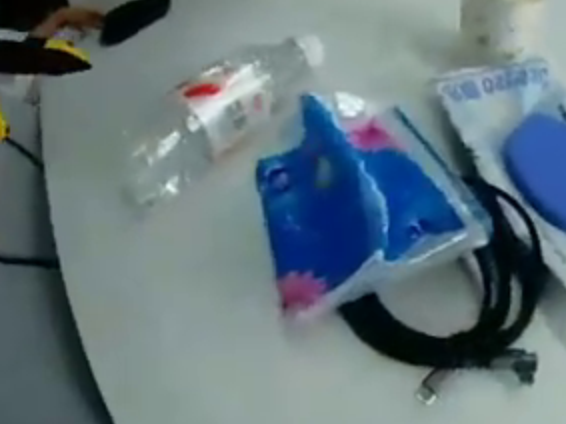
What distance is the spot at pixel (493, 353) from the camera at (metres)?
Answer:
0.176 metres
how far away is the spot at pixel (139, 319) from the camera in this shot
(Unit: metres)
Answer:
0.251 metres
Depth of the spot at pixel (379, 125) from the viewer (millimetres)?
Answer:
274 millimetres
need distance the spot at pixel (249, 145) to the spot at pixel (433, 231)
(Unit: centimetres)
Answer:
16.4 centimetres
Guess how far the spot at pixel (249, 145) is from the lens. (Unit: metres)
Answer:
0.313 metres
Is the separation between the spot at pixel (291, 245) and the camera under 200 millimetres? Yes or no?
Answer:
No
